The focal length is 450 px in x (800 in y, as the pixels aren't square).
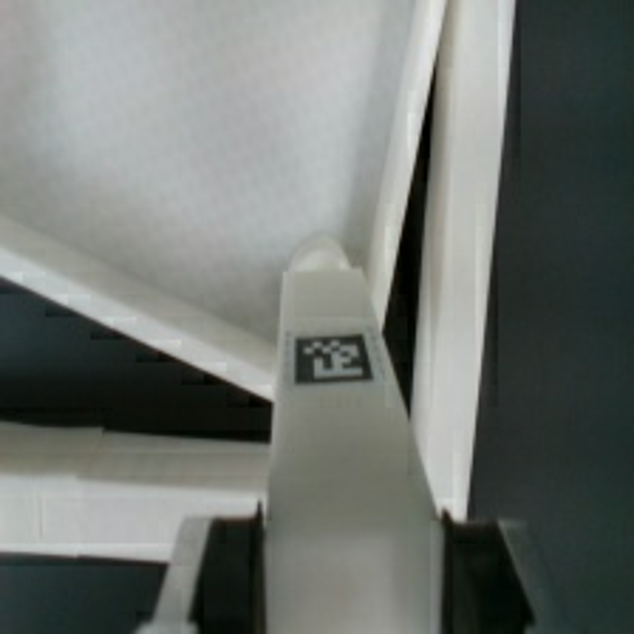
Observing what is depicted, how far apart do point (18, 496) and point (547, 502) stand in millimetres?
260

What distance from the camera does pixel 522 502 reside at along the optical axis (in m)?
0.243

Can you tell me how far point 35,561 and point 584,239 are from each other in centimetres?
29.4

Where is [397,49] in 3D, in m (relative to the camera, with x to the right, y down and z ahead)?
(0.034, -0.067, 0.202)

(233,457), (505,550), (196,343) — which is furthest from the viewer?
(233,457)

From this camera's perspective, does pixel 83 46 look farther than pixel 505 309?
No

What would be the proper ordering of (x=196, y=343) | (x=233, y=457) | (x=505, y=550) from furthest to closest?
(x=233, y=457) → (x=196, y=343) → (x=505, y=550)

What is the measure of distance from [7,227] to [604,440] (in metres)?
0.302

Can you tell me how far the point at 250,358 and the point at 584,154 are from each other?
0.170m

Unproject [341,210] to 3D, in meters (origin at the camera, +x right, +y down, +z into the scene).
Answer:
(0.009, -0.027, 0.210)

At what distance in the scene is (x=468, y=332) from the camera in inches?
7.74

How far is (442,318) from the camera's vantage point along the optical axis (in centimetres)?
19.6

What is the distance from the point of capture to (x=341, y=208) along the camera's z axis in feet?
0.689

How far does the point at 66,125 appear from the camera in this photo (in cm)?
19.8

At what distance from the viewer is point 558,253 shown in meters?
0.225

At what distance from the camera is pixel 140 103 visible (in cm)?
19.8

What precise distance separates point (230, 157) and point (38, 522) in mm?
124

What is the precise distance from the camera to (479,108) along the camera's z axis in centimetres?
18.4

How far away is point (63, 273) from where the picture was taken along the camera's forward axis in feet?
0.623

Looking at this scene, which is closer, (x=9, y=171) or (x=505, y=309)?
(x=9, y=171)

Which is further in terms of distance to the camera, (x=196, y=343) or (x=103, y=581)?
(x=103, y=581)

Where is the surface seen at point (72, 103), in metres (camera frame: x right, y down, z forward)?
(-0.109, -0.051, 0.196)

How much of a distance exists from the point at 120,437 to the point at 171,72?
0.333 ft
